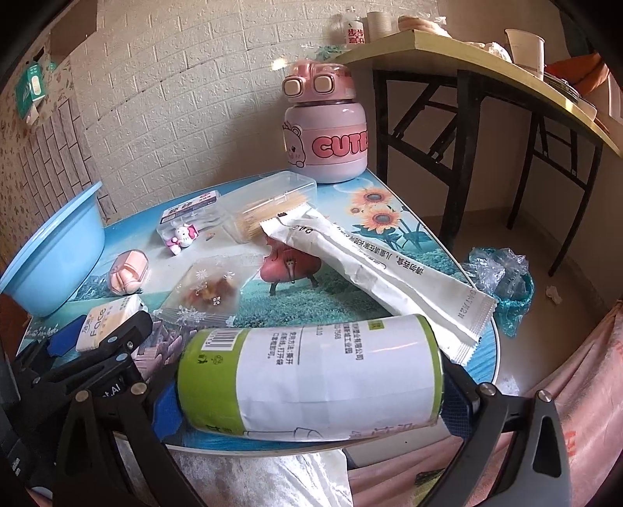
What's the straight distance from the labelled roll at (312, 374) over to the spot at (140, 193)? No need to be exact. Tell me briefly. Answer: The distance is about 39 inches.
From where this photo was taken, how far away is the labelled roll at (312, 374)? No need to be exact. Tell me briefly. Answer: The camera is 3 inches from the labelled roll at (312, 374).
Which one is closer up, the spot at (318, 289) or the spot at (140, 193)? Tell me briefly. Answer: The spot at (318, 289) is nearer.
Could you estimate how far the spot at (388, 287) is from the camera? No need to be exact. Tell me briefly. Answer: The camera is 5 inches from the spot at (388, 287).
the depth at the spot at (159, 293)? No need to be exact. Tell me briefly. Answer: That's 7 inches.
How far back from the lens is the spot at (502, 220)? No need to be exact. Tell me briefly. Answer: 40 inches from the camera.
Is the spot at (382, 227) nearer the camera than the spot at (120, 316), or is it the reverse? Tell me briefly. Answer: Closer: the spot at (120, 316)
how far between the spot at (382, 227) and the spot at (388, 287)
No need to be exact. Tell me briefly. Answer: My estimate is 3 inches.
